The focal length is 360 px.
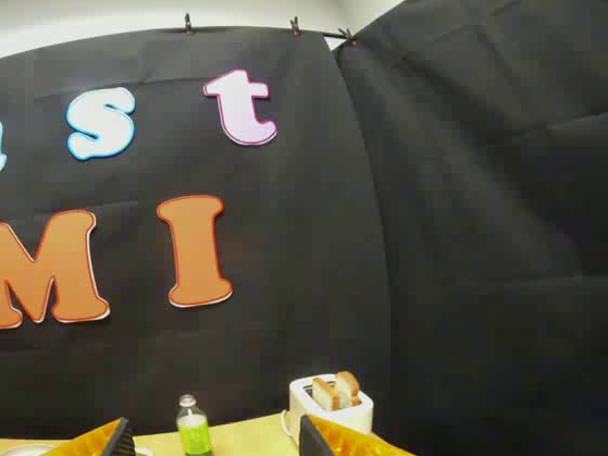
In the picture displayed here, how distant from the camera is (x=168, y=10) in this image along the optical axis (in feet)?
3.192

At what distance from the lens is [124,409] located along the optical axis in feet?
2.375

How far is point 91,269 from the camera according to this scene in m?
0.738

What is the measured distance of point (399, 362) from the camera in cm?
97.7

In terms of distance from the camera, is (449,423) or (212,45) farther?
(212,45)

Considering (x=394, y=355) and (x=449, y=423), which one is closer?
(x=449, y=423)

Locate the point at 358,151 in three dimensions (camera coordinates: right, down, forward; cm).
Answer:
(18.0, -27.1, 107.7)

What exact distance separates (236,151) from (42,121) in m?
0.558

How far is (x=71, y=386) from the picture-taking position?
0.680 m

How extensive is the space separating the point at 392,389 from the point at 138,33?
4.941 feet

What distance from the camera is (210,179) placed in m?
0.883

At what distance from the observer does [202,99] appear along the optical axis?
910 mm

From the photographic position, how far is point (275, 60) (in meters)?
1.036

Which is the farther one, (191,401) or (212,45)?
(212,45)

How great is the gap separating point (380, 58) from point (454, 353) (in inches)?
40.41

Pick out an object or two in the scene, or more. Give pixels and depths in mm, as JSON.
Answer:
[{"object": "green bottle", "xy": [195, 434], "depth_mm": 543}]

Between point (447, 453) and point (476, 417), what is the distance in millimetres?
173

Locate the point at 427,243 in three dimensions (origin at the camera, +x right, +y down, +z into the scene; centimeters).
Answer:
(34.8, 3.8, 93.0)
